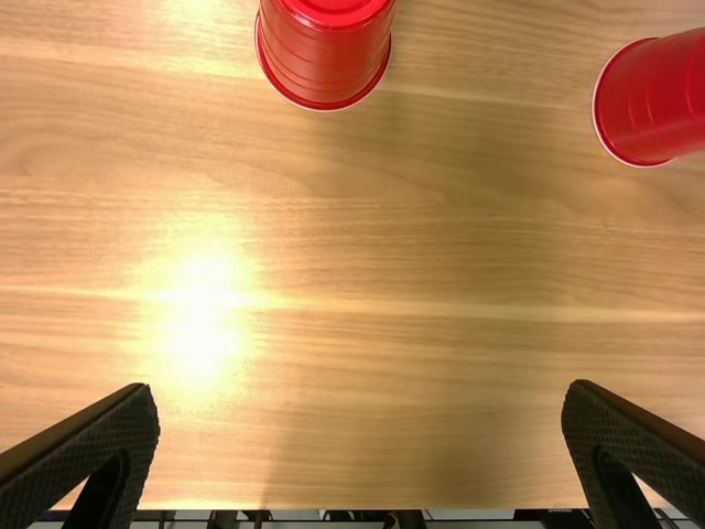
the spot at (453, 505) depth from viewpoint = 38 centimeters
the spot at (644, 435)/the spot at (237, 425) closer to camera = the spot at (644, 435)
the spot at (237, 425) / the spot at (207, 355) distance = 6 centimeters
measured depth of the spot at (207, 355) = 33 centimeters
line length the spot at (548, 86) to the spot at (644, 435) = 32 centimeters
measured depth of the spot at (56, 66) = 28 centimeters
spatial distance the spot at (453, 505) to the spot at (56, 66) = 46 centimeters
